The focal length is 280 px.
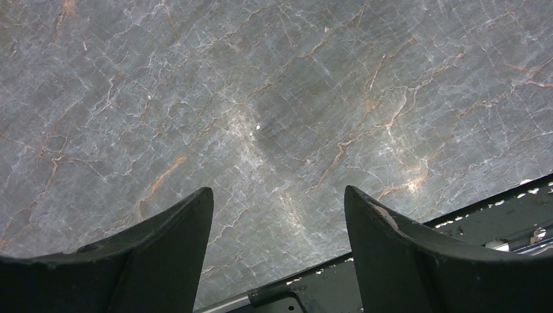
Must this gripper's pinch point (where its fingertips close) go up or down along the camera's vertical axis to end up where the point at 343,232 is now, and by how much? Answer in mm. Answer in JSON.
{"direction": "down", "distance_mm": 60}

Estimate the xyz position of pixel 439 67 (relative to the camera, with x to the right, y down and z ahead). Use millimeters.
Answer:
(141, -80, 250)

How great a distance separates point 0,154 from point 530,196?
53.3 centimetres

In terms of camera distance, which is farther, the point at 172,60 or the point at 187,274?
the point at 172,60

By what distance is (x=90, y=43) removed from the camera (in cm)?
25.6

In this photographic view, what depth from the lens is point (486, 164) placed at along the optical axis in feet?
0.886

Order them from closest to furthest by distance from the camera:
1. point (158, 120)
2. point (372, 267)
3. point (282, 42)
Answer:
point (372, 267), point (282, 42), point (158, 120)

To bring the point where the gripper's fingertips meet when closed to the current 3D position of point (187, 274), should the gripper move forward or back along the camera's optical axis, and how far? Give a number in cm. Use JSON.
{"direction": "back", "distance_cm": 4.3}

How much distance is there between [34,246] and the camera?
0.310 meters

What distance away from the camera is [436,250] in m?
0.068

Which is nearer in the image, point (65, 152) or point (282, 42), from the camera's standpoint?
point (282, 42)

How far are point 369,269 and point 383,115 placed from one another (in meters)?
0.187

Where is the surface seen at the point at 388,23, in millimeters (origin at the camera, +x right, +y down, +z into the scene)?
(93, -116, 243)

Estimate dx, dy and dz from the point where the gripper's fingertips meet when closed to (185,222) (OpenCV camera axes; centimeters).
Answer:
(-3.4, 0.6, -4.5)

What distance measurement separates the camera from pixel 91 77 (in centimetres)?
26.3

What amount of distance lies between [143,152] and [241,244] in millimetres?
138

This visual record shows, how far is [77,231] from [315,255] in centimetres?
25.9

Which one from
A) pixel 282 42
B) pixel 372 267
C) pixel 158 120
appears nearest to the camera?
pixel 372 267

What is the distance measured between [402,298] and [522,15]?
283 mm

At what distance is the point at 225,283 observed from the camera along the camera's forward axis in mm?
313

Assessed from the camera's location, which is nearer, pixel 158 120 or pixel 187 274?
pixel 187 274

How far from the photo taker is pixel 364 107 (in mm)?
261

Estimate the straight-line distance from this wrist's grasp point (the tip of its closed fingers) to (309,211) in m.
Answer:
0.147

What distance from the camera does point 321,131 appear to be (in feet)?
0.879

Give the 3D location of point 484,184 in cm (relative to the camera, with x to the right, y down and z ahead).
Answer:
(20.0, 2.6, 27.5)

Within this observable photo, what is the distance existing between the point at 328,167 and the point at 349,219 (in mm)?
144

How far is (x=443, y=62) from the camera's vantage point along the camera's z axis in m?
0.249
